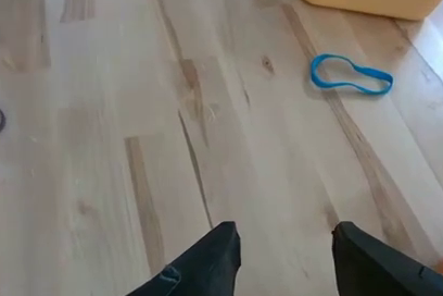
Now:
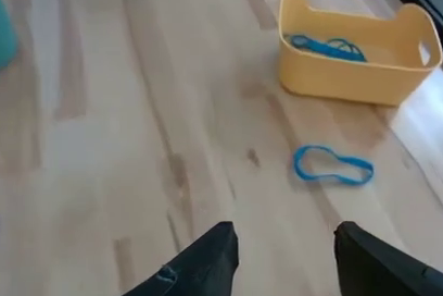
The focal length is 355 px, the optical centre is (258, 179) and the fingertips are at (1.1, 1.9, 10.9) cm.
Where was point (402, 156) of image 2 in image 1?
[422, 69]
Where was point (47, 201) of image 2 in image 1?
[56, 99]
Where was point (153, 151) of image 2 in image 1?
[163, 55]
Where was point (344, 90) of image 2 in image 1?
[364, 3]
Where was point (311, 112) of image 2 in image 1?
[328, 23]
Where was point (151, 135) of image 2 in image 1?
[161, 39]
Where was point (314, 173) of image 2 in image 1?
[331, 81]
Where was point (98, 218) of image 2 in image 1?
[108, 116]
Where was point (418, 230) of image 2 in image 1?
[438, 142]
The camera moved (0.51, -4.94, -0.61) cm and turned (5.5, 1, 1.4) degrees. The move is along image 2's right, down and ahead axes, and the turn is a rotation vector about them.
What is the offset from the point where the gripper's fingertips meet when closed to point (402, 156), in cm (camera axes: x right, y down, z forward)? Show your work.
Same point in image 1: (422, 69)
Lens distortion: small
Corrected for the turn = (422, 69) rotated by (-5.5, -1, -1.4) degrees = (408, 102)
Shift in y = 102 − 156 = -54 px
Pixels from centre = 102 − 179 = -77 px
Depth = (focal length × move down − pixels from centre × move ahead) / shift = (355 × (-4.94) − (-77) × (-0.61)) / (-54) = (-1753.7 − 46.97) / (-54) = -1800.67 / (-54) = 33.3 cm
Right of the camera = (x − centre x) × depth / focal length = (402 − 258) × 33.3 / 355 = 13.5 cm
Down from the camera = (y − centre y) × depth / focal length = (156 − 179) × 33.3 / 355 = -2.2 cm
From the fingertips = (right, down, depth) − fingertips = (13.5, -2.2, 33.3) − (1.1, 1.9, 10.9) = (12.4, -4.1, 22.4) cm
Would closing now pinch that exact spot? no
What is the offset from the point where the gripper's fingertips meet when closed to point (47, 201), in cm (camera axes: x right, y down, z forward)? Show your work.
Same point in image 1: (56, 99)
Lens distortion: small
Corrected for the turn = (56, 99) rotated by (-5.5, -1, -1.4) degrees = (50, 138)
Shift in y = 138 − 201 = -63 px
Pixels from centre = 138 − 179 = -41 px
Depth = (focal length × move down − pixels from centre × move ahead) / shift = (355 × (-4.94) − (-41) × (-0.61)) / (-63) = (-1753.7 − 25.01) / (-63) = -1778.71 / (-63) = 28.2 cm
Right of the camera ≈ -16.9 cm
Down from the camera ≈ 1.8 cm
From the fingertips = (right, down, depth) − fingertips = (-16.9, 1.8, 28.2) − (1.1, 1.9, 10.9) = (-18.0, -0.1, 17.3) cm
Would closing now pinch that exact spot? no
